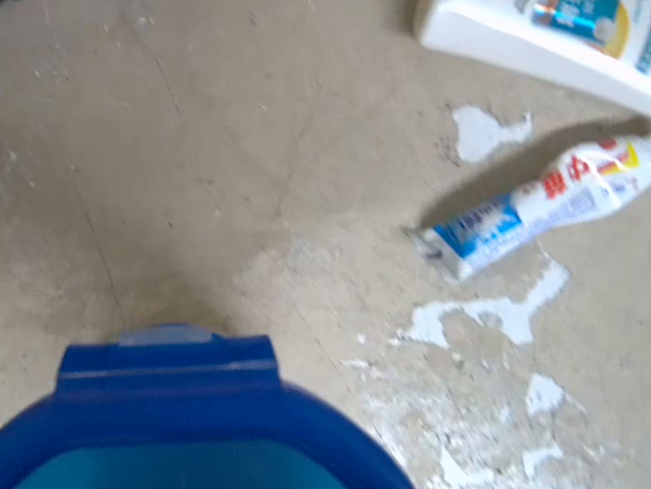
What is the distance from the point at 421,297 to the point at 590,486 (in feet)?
0.30

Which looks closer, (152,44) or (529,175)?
(152,44)

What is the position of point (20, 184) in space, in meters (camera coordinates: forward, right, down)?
(0.208, -0.127, -0.024)

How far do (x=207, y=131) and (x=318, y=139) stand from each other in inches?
1.79

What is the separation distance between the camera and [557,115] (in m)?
0.25

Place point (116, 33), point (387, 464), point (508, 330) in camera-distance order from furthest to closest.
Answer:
point (508, 330) → point (116, 33) → point (387, 464)

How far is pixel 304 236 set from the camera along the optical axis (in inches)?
9.01

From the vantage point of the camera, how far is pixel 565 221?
0.24 metres

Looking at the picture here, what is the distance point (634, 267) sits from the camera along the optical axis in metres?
0.25

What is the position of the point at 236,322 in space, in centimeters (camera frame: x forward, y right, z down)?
(22.3, -3.7, 3.0)

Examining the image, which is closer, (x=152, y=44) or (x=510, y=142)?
(x=152, y=44)

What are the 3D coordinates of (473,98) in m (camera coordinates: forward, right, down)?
(0.243, 0.055, -0.054)

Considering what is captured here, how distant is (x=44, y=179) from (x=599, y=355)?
0.23 m

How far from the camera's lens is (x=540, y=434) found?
0.24m

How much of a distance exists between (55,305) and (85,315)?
0.044ft

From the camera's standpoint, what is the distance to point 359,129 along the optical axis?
0.768 ft

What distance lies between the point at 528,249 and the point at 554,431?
0.218 feet

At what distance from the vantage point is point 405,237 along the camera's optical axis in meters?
0.24

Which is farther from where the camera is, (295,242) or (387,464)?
(295,242)

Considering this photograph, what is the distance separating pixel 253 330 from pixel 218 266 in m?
0.03

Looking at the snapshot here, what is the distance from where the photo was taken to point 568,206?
232 millimetres

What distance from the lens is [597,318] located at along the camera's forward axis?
0.25 m

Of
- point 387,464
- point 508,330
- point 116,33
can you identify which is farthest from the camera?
point 508,330
